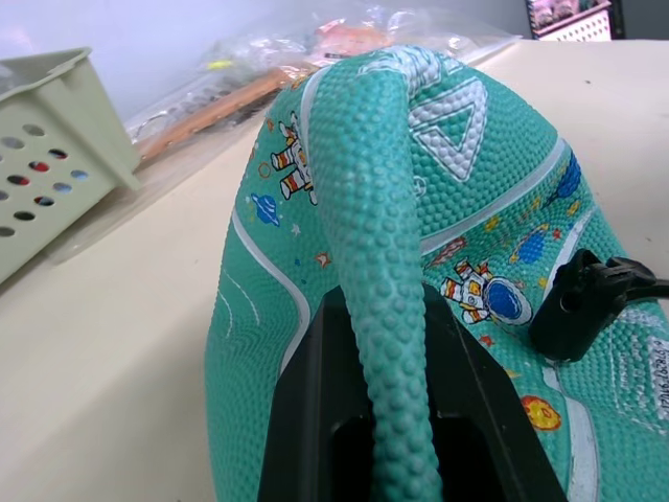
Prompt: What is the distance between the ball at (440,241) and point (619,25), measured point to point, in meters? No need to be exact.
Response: Roughly 1.04 meters in a straight line.

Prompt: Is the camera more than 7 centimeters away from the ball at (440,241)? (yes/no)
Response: Yes

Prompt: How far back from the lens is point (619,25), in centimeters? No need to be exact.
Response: Depth: 84 centimeters.

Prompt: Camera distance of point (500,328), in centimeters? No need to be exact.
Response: Maybe 12 centimeters.

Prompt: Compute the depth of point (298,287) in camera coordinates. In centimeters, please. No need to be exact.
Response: That's 11 centimeters.

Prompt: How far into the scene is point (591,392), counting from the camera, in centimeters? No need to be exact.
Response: 11 centimeters or so.

